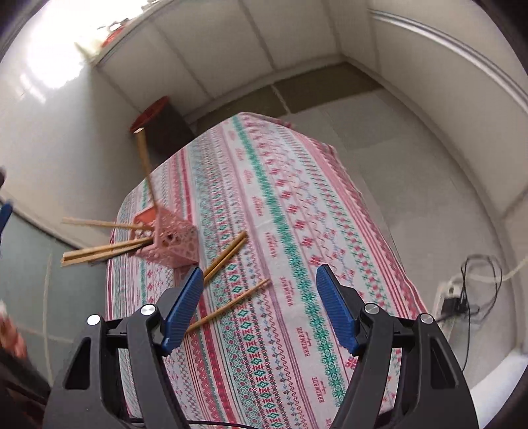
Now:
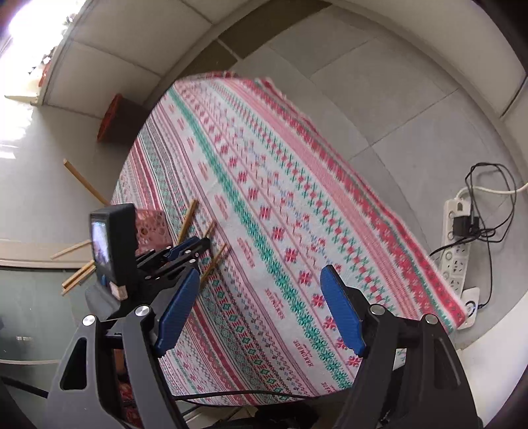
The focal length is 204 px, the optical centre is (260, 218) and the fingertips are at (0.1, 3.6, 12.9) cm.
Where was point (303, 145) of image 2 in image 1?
[359, 214]
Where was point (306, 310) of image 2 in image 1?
[332, 350]
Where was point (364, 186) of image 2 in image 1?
[398, 258]
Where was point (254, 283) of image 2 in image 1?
[287, 320]
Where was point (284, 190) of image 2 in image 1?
[338, 246]
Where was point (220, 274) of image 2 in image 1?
[251, 306]
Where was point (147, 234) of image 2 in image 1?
[180, 244]
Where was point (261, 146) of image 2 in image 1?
[323, 204]
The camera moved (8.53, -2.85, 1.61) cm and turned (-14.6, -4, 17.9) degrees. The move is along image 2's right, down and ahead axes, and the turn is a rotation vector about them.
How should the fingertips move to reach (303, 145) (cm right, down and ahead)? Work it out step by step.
In image 1: (359, 214)
Lens distortion: too large to triangulate
Depth ≈ 21.3 cm
Right of the camera ≈ 4.7 cm
Down from the camera ≈ -8.2 cm
Offset = (right, down, depth) - fingertips = (4.7, -8.2, 21.3) - (0.1, 3.6, 12.9) = (4.6, -11.8, 8.4) cm
Between the fingers? no
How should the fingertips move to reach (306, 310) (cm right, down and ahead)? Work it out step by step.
In image 1: (332, 350)
Lens distortion: too large to triangulate
Depth ≈ 19.5 cm
Right of the camera ≈ 4.8 cm
Down from the camera ≈ 9.7 cm
Offset = (right, down, depth) - fingertips = (4.8, 9.7, 19.5) - (0.1, 3.6, 12.9) = (4.7, 6.1, 6.6) cm
Between the fingers? no
